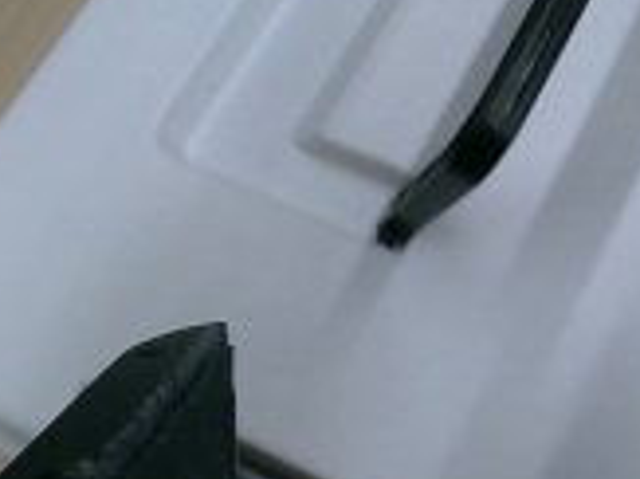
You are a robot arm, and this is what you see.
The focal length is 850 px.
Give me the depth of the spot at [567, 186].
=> Roughly 160 mm from the viewpoint.
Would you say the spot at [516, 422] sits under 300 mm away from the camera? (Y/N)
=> Y
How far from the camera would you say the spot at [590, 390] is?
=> 143 mm from the camera.
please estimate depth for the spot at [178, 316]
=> 165 mm or so.
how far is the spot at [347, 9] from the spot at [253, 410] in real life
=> Around 94 mm, point to point.
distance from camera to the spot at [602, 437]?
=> I'd estimate 139 mm.
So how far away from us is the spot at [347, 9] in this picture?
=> Estimated at 196 mm.
